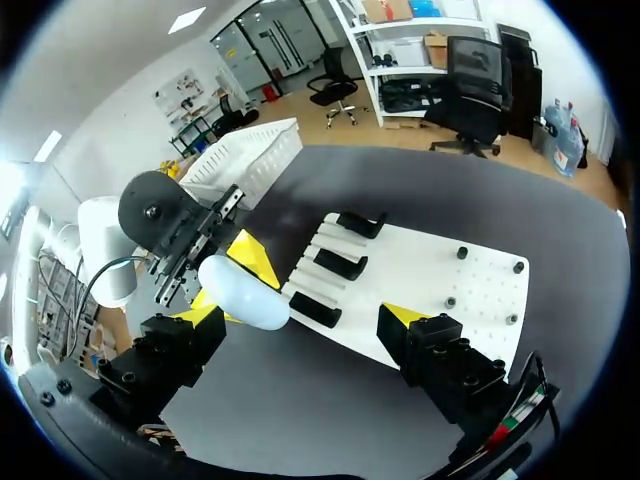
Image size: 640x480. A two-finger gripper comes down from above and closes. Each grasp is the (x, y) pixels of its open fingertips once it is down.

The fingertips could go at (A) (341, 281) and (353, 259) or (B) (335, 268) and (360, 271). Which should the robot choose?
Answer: A

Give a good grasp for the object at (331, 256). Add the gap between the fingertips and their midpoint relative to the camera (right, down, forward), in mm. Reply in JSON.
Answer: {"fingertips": [[335, 284], [350, 253]], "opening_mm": 42, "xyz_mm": [42, 42, 247]}

